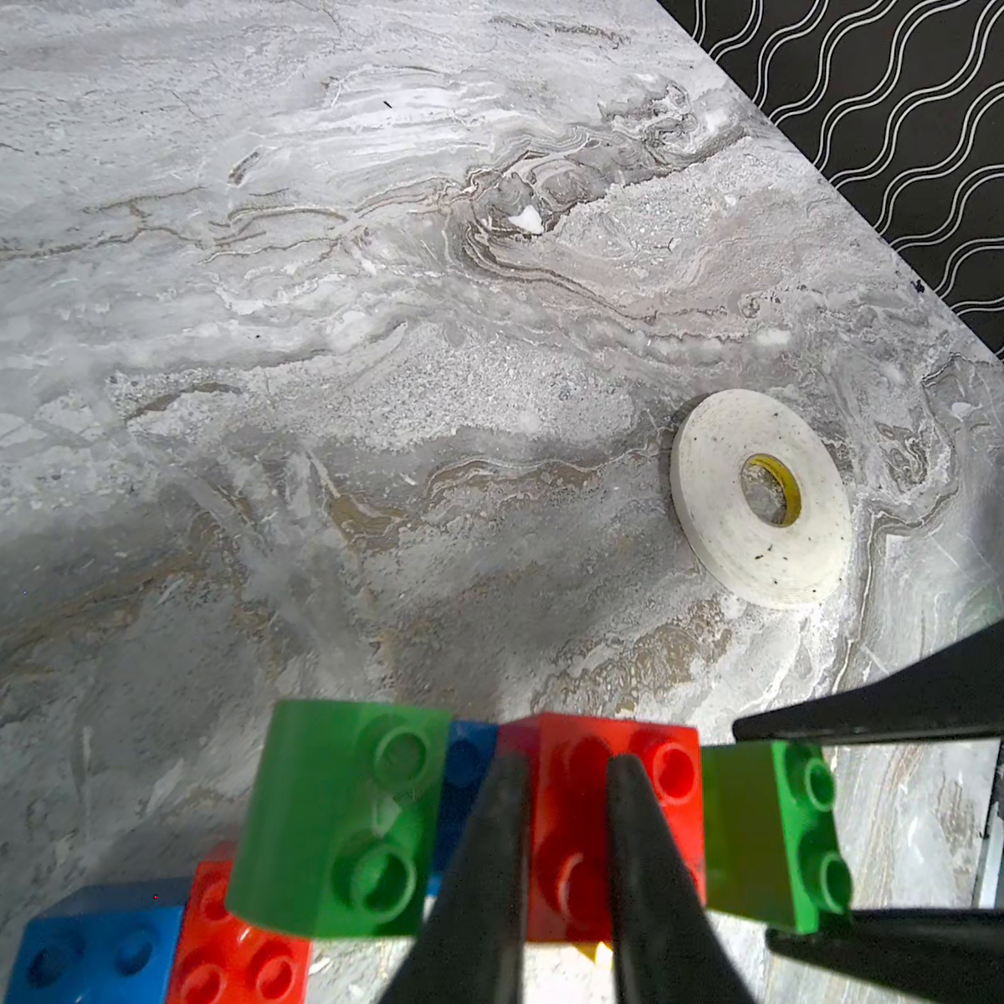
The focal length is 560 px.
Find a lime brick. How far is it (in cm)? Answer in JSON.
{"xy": [332, 863], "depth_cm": 8.6}
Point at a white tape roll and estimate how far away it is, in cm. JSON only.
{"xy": [779, 566], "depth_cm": 29.7}
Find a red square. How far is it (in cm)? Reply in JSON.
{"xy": [566, 744], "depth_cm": 9.6}
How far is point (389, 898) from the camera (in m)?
0.086
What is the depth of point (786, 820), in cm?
11.5
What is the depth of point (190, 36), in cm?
28.4
